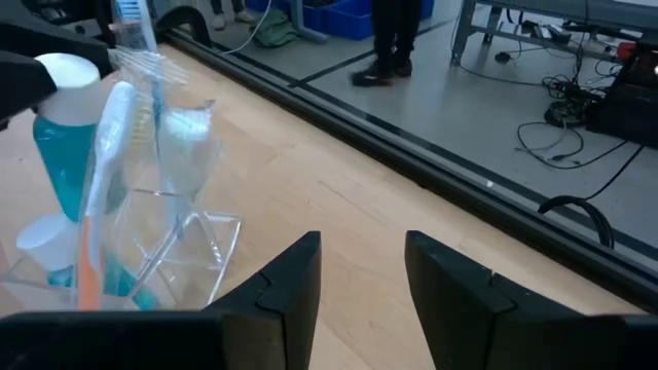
the toothbrush seen at <113, 132> lateral offset from jaws: Left by 92 millimetres.
Wrist camera up/down from the gripper axis toward the toothbrush seen at <113, 132>: Up.
the toothbrush seen at <113, 132> camera range: 124 millimetres.
